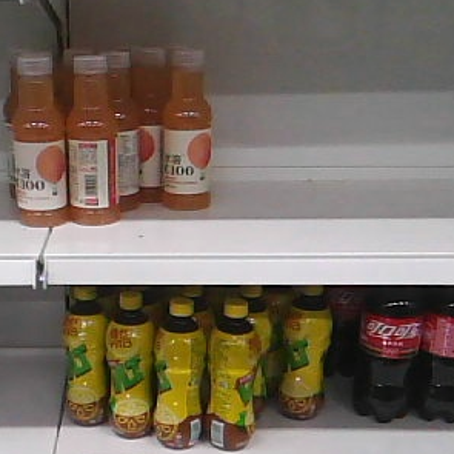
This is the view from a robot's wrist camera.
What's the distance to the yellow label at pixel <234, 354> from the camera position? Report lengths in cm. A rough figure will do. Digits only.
95
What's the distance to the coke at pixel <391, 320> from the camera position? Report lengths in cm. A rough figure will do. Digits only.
100
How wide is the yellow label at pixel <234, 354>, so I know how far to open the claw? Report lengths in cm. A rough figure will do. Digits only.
5
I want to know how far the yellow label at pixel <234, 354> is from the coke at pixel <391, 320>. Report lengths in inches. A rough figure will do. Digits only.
9
